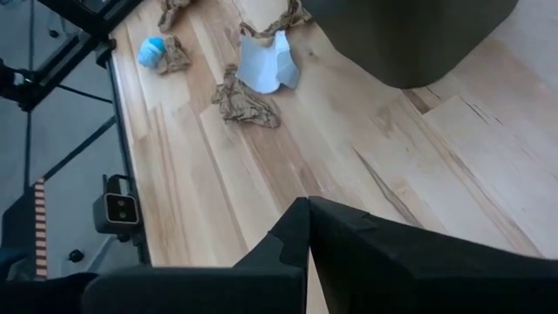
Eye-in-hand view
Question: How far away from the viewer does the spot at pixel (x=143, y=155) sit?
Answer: 0.432 metres

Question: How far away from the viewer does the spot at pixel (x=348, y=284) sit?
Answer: 0.070 metres

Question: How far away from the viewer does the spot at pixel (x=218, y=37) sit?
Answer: 0.431 metres

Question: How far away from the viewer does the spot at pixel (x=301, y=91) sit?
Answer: 0.334 metres

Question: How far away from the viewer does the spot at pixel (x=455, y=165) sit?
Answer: 0.241 metres

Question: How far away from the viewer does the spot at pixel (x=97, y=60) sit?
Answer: 0.577 metres

